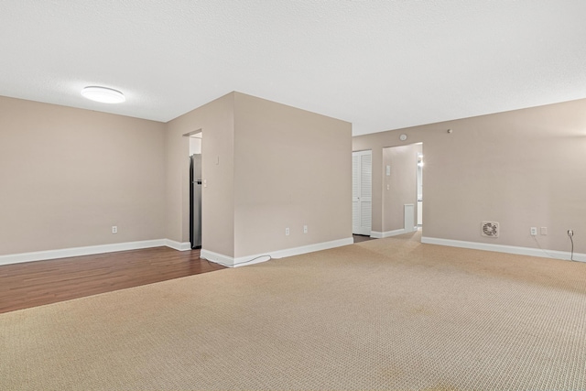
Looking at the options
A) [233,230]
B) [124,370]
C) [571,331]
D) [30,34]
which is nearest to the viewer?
[124,370]

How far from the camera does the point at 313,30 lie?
2.50m

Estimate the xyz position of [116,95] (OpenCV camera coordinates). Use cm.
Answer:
(-242, -137, 399)

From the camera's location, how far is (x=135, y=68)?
3273mm

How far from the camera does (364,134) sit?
7078 mm

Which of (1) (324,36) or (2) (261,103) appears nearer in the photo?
(1) (324,36)

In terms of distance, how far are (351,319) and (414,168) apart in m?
6.39

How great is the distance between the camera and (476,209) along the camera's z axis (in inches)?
211

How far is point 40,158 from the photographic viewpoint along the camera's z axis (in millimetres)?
4570

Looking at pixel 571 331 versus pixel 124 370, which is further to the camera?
pixel 571 331

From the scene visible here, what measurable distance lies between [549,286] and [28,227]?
7.02 m

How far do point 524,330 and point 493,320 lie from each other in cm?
20

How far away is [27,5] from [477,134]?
6.25 meters

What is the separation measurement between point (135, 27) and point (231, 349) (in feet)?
8.69

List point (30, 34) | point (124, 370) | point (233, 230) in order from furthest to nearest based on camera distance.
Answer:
point (233, 230) > point (30, 34) > point (124, 370)

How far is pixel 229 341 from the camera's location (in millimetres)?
2002

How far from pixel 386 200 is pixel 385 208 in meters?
0.22

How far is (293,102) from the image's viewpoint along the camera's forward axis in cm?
454

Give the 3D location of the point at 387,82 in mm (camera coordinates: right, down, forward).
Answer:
(1223, -1453, 3746)

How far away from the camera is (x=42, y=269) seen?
3.97 m

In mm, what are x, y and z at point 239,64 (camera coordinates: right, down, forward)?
(-585, -1431, 3172)

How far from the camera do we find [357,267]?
3971 millimetres

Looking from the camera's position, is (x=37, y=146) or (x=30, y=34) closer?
(x=30, y=34)
